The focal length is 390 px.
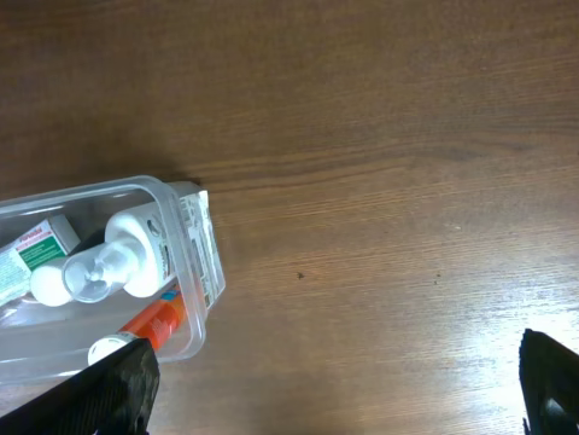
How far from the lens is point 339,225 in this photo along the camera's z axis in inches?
13.93

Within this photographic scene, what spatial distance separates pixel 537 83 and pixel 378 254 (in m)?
0.198

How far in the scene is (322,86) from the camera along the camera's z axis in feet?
1.102

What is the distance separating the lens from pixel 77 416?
72mm

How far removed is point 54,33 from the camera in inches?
14.29

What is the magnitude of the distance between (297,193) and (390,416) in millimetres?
238

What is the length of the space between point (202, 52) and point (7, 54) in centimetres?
18.0

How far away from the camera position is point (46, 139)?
0.380 meters

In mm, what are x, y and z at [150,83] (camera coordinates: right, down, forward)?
(-123, -119, 357)

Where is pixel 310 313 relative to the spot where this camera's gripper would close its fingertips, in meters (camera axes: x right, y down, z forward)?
(0.013, 0.057, 0.278)

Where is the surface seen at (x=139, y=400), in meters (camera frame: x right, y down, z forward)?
(-0.035, 0.042, 0.094)

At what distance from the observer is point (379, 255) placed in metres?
0.354

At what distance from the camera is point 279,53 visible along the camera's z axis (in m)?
0.337

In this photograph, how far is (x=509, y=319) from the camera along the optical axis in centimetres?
34.6

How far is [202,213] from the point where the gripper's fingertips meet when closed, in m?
0.266

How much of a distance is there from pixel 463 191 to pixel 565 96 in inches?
4.48

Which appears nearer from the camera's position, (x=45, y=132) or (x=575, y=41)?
(x=575, y=41)

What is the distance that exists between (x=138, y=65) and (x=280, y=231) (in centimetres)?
19.3

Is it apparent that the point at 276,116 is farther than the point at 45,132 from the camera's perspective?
No

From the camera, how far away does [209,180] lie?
36.4 centimetres

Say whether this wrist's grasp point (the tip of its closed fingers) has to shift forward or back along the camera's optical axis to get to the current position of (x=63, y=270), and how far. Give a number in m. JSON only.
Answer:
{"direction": "forward", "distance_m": 0.142}

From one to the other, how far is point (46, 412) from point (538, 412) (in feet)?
0.325

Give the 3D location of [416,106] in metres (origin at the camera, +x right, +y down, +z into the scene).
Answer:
(0.109, -0.095, 0.327)

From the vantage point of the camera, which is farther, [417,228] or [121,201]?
[121,201]

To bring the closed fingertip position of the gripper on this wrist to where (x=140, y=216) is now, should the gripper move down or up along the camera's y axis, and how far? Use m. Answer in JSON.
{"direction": "up", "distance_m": 0.035}
